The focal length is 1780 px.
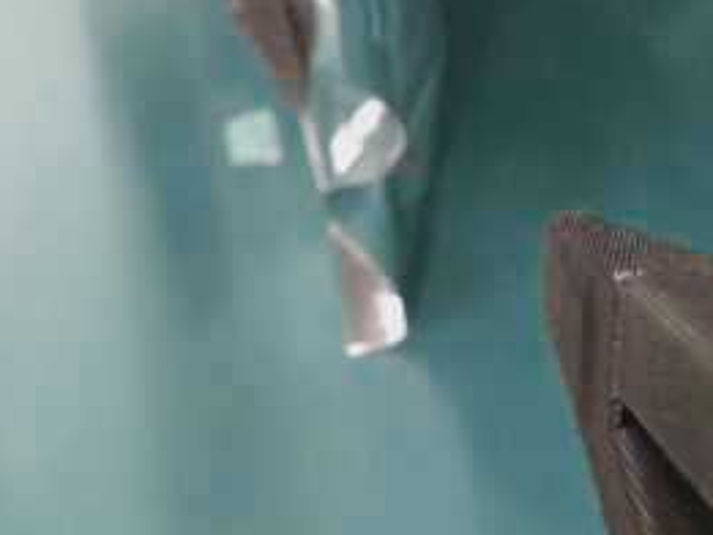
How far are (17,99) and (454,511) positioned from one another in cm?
14.9

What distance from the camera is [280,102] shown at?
43.1cm

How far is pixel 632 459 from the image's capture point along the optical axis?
0.437 feet

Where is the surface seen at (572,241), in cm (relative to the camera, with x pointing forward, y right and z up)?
(14.3, 1.7, 0.2)

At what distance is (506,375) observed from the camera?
406 mm

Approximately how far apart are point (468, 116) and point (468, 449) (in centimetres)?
8.0

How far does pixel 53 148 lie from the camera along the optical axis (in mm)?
434

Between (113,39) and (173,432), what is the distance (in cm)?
10.2

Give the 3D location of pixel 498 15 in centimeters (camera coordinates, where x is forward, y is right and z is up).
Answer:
(43.3, 3.4, 6.1)

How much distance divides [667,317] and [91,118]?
1.081 ft

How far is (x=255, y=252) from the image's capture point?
0.421 meters

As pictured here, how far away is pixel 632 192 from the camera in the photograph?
416 mm

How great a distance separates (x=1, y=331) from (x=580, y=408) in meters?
0.294

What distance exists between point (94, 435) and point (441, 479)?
81 millimetres

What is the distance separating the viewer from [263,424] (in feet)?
1.340

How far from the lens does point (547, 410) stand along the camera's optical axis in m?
0.403

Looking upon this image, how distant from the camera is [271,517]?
1.319 ft

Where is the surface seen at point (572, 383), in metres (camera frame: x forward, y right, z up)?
(0.146, 0.017, -0.009)
